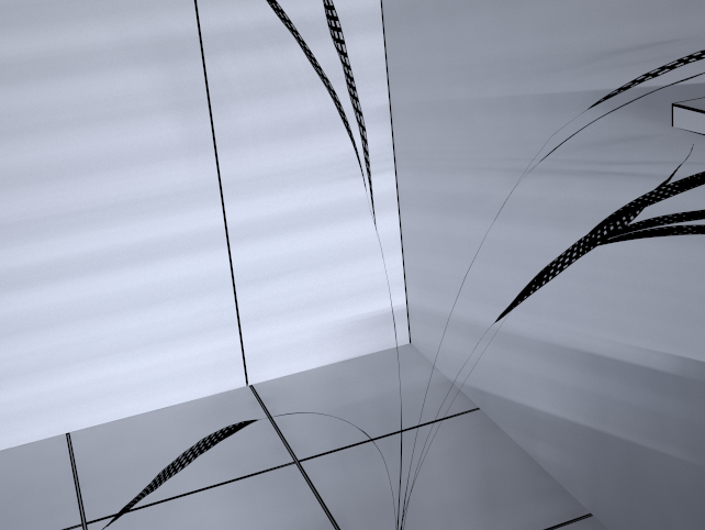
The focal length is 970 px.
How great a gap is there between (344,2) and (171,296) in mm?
1092

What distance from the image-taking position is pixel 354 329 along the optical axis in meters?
3.42

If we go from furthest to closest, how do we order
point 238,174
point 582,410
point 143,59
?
point 238,174
point 143,59
point 582,410

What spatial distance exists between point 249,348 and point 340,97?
0.89m

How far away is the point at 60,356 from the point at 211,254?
0.56 m

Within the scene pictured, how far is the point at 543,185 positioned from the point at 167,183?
4.04 feet

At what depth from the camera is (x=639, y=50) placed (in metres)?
1.89

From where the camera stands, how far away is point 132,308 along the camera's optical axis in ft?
10.2

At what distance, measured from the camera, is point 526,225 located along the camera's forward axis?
8.20 feet

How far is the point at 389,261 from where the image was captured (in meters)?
3.39

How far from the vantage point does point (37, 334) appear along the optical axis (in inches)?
119

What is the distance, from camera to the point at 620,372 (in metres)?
2.24

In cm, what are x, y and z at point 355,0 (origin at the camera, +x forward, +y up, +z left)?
(305, 85, -1)

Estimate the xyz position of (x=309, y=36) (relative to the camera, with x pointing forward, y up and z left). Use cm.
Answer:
(303, 73, 14)

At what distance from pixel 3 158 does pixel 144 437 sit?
96cm

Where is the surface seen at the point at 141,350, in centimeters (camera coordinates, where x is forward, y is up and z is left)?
(316, -27, 68)

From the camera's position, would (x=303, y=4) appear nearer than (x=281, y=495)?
No

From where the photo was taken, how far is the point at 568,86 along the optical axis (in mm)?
2163

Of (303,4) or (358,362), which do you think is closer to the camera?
(303,4)

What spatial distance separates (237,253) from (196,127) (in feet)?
1.46

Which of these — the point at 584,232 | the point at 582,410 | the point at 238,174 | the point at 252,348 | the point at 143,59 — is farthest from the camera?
the point at 252,348

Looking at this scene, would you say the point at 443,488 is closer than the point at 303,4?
Yes

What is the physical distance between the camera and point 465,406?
3.08 meters
